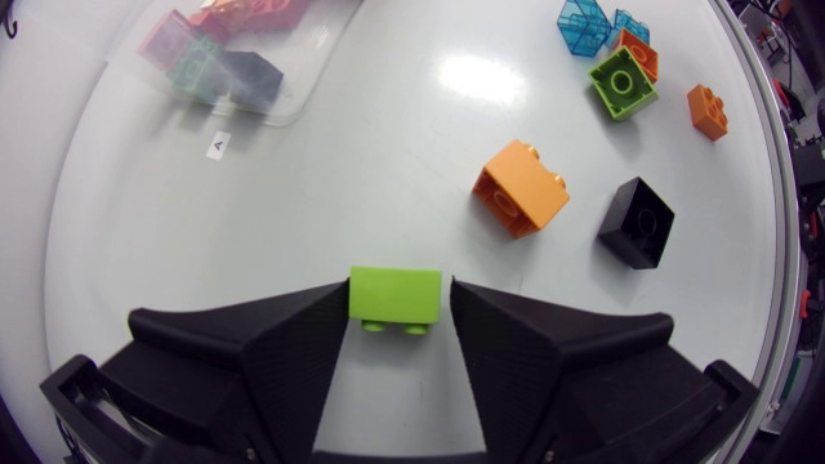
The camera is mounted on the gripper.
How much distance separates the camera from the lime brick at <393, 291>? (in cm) Looking through the camera, the lime brick at <393, 291> is about 9cm away.
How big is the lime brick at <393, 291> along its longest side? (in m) The real-world length of the lime brick at <393, 291> comes to approximately 0.03m.
